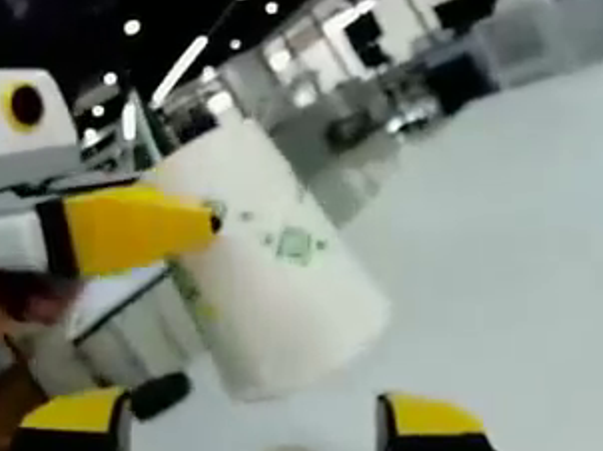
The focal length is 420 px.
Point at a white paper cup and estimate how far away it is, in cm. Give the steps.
Pixel: (282, 298)
Edges: (178, 152), (326, 375)
Size in the image = √((326 − 178)² + (375 − 152)²) = 268 px
Physical size ≈ 8.8 cm
Distance from the camera = focal length × physical size / size in the image = 420 × 8.8 / 268 = 13.8 cm
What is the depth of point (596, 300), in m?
0.265
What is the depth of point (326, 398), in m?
0.388
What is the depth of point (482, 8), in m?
4.202
